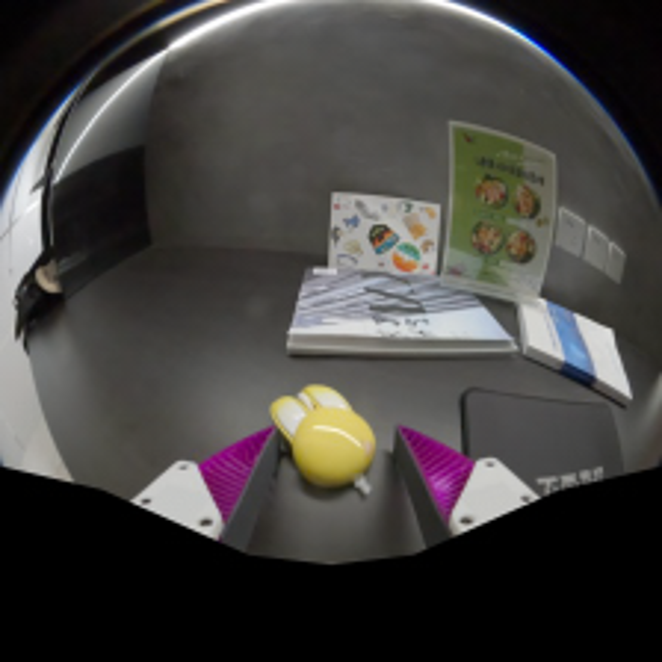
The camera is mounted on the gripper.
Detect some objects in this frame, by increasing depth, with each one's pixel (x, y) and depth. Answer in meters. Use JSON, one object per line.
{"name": "yellow bunny toy", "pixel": [332, 444], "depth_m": 0.153}
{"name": "white book", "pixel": [338, 311], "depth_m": 0.349}
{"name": "green menu sign", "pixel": [500, 229], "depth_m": 0.352}
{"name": "white book", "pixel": [367, 231], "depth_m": 0.466}

